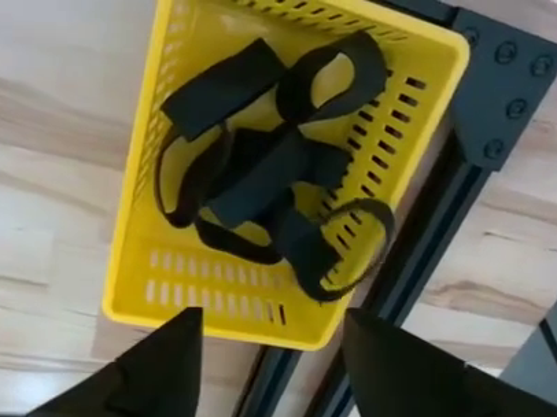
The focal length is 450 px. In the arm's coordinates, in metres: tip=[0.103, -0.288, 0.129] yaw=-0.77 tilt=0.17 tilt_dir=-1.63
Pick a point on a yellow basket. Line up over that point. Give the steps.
Yellow basket: at (169, 275)
Spot straight below the gripper: (228, 177)
Gap right in the image: about -0.031 m
Gap up in the image: about -0.056 m
Image right, in the arm's axes = (cos(yaw), sin(yaw)) = (cos(-0.77), sin(-0.77)) = (0.718, -0.696)
Image up, in the arm's axes = (-sin(yaw), cos(yaw)) = (0.696, 0.718)
Move = gap right * image right + gap up * image up = -0.031 * (0.718, -0.696) + (-0.056) * (0.696, 0.718) = (-0.061, -0.019) m
New position = tip + move = (0.103, -0.288) + (-0.061, -0.019) = (0.042, -0.307) m
Distance to move = sqrt((-0.061)^2 + (-0.019)^2) = 0.064 m
Lined up before moving (within 0.02 m)? 0.064 >= 0.02, so no
